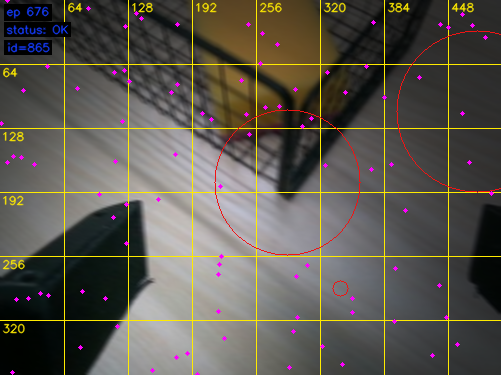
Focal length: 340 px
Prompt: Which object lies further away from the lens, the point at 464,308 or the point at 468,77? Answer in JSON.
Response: {"answer": "point at 468,77"}

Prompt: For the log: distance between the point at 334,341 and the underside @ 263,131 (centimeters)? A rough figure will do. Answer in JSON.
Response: {"answer_cm": 11}

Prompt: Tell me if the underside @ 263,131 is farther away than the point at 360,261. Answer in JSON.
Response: {"answer": true}

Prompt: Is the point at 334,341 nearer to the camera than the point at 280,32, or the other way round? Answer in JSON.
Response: {"answer": "point at 334,341"}

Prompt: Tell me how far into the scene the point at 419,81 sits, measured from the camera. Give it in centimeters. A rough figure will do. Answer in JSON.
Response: {"answer_cm": 21}

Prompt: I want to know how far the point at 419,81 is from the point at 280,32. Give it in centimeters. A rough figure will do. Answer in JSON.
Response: {"answer_cm": 9}

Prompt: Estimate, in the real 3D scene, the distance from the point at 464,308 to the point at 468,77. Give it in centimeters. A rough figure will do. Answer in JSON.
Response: {"answer_cm": 15}

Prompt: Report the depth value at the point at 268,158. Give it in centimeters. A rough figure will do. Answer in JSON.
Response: {"answer_cm": 18}

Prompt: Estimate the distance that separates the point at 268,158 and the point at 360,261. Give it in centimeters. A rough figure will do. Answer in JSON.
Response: {"answer_cm": 7}

